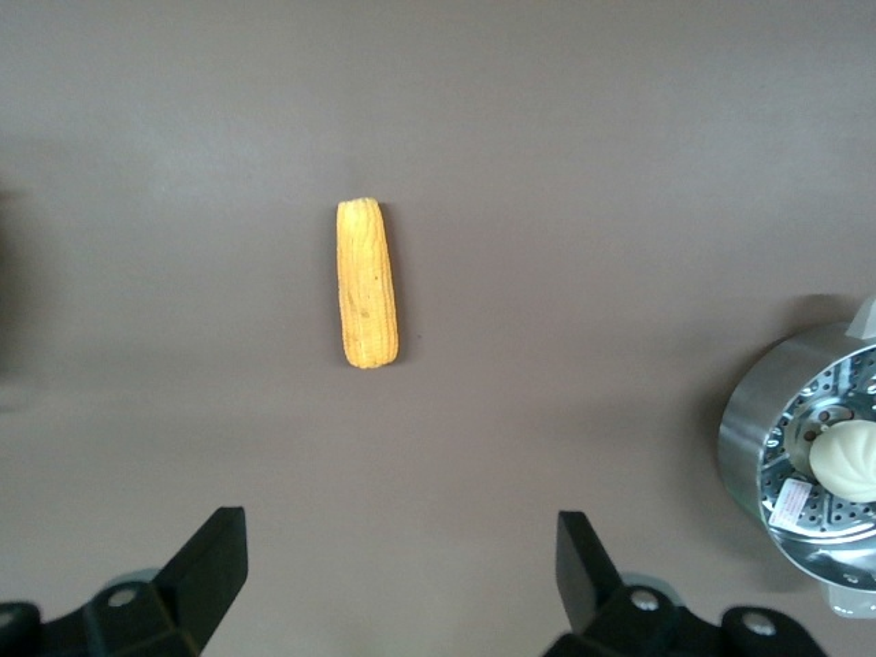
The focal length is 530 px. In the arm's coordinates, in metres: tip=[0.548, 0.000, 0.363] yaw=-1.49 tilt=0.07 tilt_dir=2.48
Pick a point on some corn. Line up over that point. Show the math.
Corn: pixel (370, 327)
Spot straight below the gripper: (445, 329)
Gap right in the image ≈ -0.066 m
Gap up in the image ≈ 0.008 m
Image right, in the arm's axes = (cos(yaw), sin(yaw)) = (cos(-1.49), sin(-1.49)) = (0.081, -0.997)
Image up, in the arm's axes = (-sin(yaw), cos(yaw)) = (0.997, 0.081)
Move = gap right · image right + gap up · image up = -0.066 · (0.081, -0.997) + 0.008 · (0.997, 0.081) = (0.003, 0.066) m
Target = tip + move = (0.548, 0.000) + (0.003, 0.066) = (0.551, 0.066) m
Distance to move = √(0.003² + 0.066²) = 0.066 m
Lined up before moving (within 0.02 m)? 0.066 ≥ 0.02, so no
